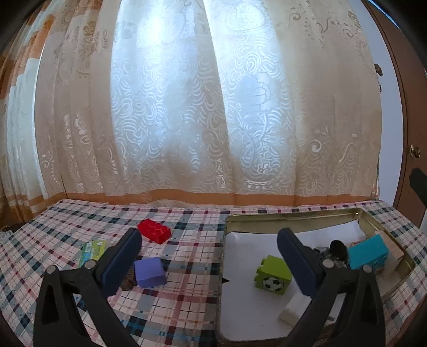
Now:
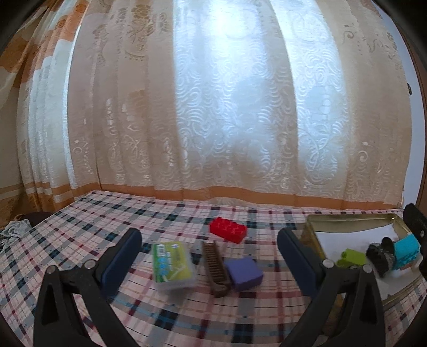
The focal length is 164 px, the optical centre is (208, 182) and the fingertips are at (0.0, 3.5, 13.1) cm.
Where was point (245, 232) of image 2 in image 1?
[169, 233]
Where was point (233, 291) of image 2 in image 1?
[138, 287]
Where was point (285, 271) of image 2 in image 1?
[196, 274]
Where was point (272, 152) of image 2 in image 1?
[199, 151]
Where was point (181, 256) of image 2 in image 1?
[100, 252]
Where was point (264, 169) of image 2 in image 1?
[195, 169]
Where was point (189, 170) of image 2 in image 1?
[127, 176]
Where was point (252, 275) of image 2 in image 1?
[153, 274]
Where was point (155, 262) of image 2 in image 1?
[82, 256]
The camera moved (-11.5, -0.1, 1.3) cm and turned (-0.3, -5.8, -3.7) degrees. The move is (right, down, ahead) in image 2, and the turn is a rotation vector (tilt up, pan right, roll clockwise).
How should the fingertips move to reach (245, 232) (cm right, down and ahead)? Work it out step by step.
Same point in image 1: (169, 233)
Lens distortion: too large to triangulate
Depth by eye ≈ 27.3 cm
Right of the camera ≈ 6.5 cm
Down from the camera ≈ 8.7 cm
From the fingertips = (right, down, depth) - fingertips = (6.5, 8.7, 27.3) - (0.0, 3.5, 13.1) = (6.5, 5.2, 14.2) cm
Between the fingers? no
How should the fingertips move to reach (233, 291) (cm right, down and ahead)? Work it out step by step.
Same point in image 1: (138, 287)
Lens distortion: too large to triangulate
Depth by eye ≈ 16.8 cm
Right of the camera ≈ 3.0 cm
Down from the camera ≈ 13.4 cm
From the fingertips = (right, down, depth) - fingertips = (3.0, 13.4, 16.8) - (0.0, 3.5, 13.1) = (3.0, 9.9, 3.7) cm
Between the fingers? no
